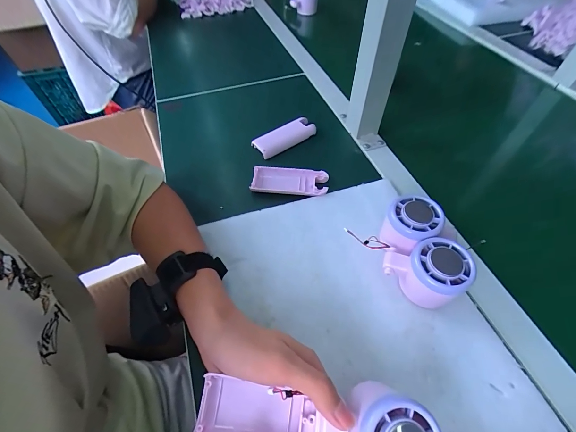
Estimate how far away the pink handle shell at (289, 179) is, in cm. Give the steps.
Endpoints: (251, 182), (328, 188)
True size ≈ 10.7 cm
Size in the image = √((328 − 251)² + (188 − 182)²) = 77 px
Focal length ≈ 290 px
Distance = focal length × true size ÷ size in the image = 290 × 10.7 ÷ 77 = 40.3 cm
